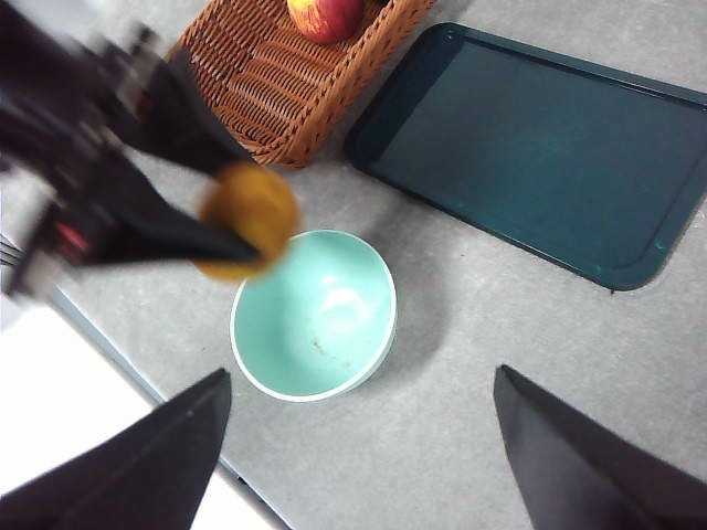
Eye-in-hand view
| the bowl at pixel [315, 316] distance to camera | 0.397 metres. |
| the yellow-brown fruit at pixel [249, 219] distance to camera | 0.232 metres. |
| the dark flat tray at pixel [536, 149] distance to camera | 0.388 metres. |
